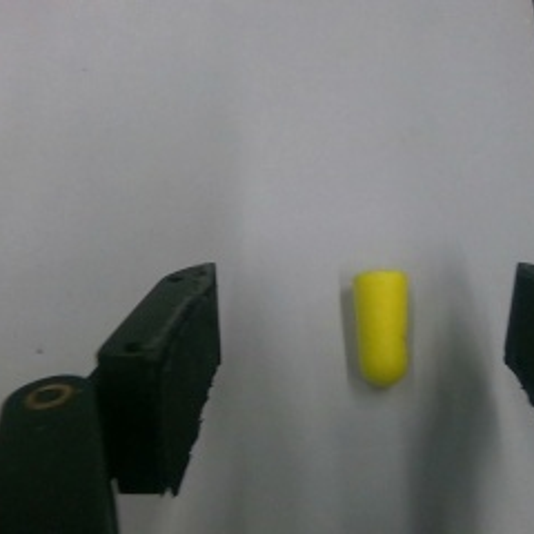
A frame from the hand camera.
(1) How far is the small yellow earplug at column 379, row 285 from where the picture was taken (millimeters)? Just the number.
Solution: 107
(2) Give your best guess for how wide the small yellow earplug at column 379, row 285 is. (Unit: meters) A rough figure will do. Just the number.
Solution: 0.01
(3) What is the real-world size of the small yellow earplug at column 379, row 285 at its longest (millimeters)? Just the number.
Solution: 25
